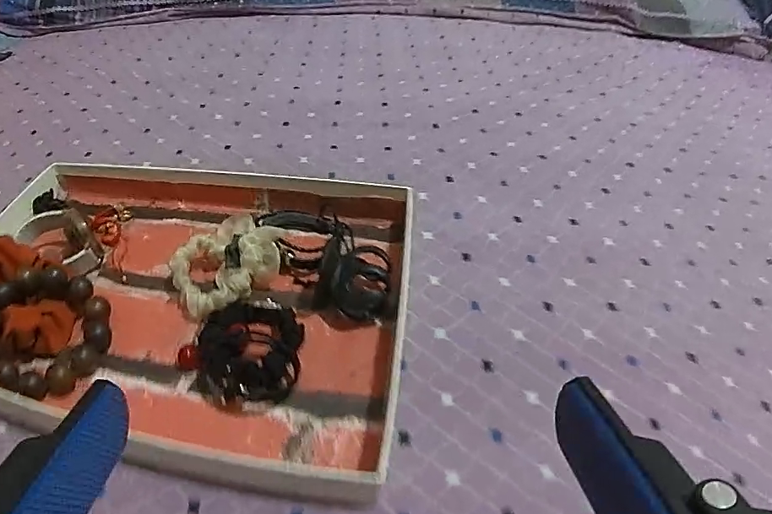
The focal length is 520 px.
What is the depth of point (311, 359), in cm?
31.4
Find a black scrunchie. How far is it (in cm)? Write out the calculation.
Position in the image: (236, 377)
Endpoints: (198, 348), (298, 359)
Span in the image = sqrt((298 - 198)^2 + (359 - 348)^2) = 101 px
Physical span ≈ 6.1 cm
Distance from the camera = focal length * physical span / span in the image = 520 * 6.1 / 101 = 31.4 cm
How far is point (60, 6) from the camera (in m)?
0.934
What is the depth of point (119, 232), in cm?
40.3
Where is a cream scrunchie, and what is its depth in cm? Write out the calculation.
Position in the image: (259, 255)
Endpoints: (176, 289), (283, 232)
Span in the image = sqrt((283 - 176)^2 + (289 - 232)^2) = 121 px
Physical span ≈ 8.3 cm
Distance from the camera = focal length * physical span / span in the image = 520 * 8.3 / 121 = 35.7 cm
